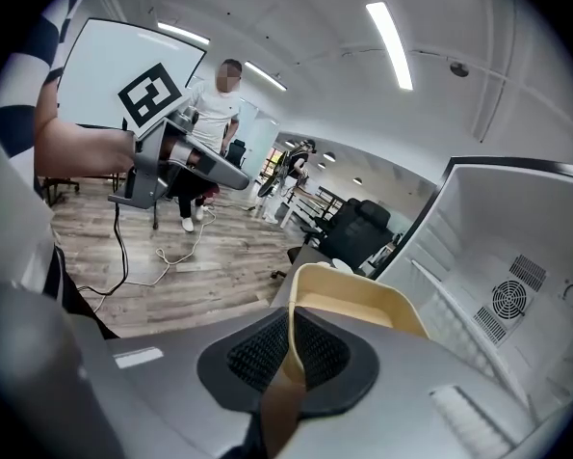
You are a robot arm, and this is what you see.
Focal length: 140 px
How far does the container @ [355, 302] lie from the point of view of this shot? 0.15 m
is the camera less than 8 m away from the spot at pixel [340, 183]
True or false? True
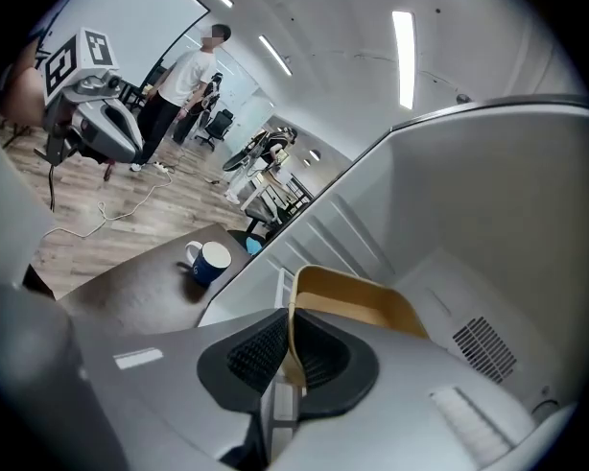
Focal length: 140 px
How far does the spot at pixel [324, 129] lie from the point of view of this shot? 2.96 m
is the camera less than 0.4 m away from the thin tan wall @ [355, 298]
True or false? True
